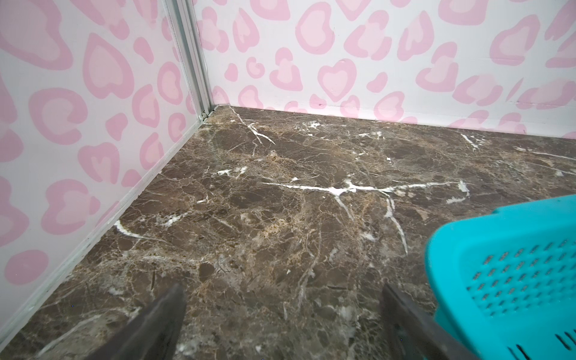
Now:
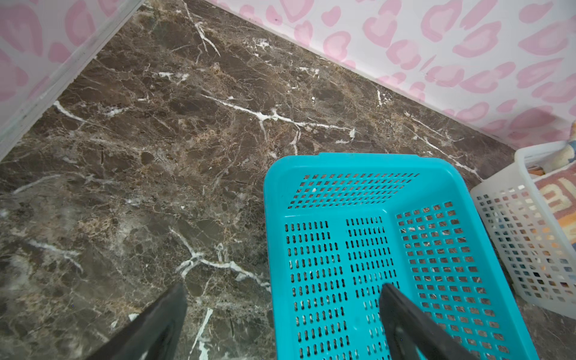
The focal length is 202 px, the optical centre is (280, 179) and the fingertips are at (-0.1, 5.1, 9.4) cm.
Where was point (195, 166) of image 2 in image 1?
[268, 272]
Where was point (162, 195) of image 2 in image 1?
[227, 329]
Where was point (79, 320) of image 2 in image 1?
out of view
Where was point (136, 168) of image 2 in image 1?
[193, 289]
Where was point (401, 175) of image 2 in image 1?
out of view
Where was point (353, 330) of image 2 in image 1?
out of view
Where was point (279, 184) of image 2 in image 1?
[461, 277]
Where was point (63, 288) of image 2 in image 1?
out of view
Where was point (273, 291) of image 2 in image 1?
out of view
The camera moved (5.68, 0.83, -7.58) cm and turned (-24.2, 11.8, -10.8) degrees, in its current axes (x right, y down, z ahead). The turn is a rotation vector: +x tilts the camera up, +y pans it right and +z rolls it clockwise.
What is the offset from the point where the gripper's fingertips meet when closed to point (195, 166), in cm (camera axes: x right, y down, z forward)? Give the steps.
Match in image 1: (268, 272)
Lens distortion: small
With the camera's turn undone = (268, 272) rotated by (24.2, -11.8, 10.8) degrees = (219, 175)
Shift in x = 219 - 195 = 24 px
Pixels from centre = 219 - 280 = -61 px
Depth = (focal length × move right - pixels from centre × move ahead) / shift = (202 × 5.68 - (-61) × (-7.58)) / 24 = (1147.36 - 462.38) / 24 = 684.98 / 24 = 28.5 cm
Right of the camera = (x - centre x) × depth / focal length = (195 - 280) × 28.5 / 202 = -12.0 cm
Down from the camera = (y - centre y) × depth / focal length = (166 - 179) × 28.5 / 202 = -1.8 cm
Offset = (right, down, depth) - fingertips = (-12.0, -1.8, 28.5) - (-0.1, 5.1, 9.4) = (-11.9, -6.9, 19.1) cm
Between the fingers? no
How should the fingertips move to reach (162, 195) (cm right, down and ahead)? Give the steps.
Match in image 1: (227, 329)
Lens distortion: small, but non-square pixels can throw off triangulation
Depth by eye ≈ 25.9 cm
Right of the camera ≈ -15.1 cm
Down from the camera ≈ 1.8 cm
Offset = (right, down, depth) - fingertips = (-15.1, 1.8, 25.9) - (-0.1, 5.1, 9.4) = (-15.0, -3.3, 16.5) cm
Between the fingers? no
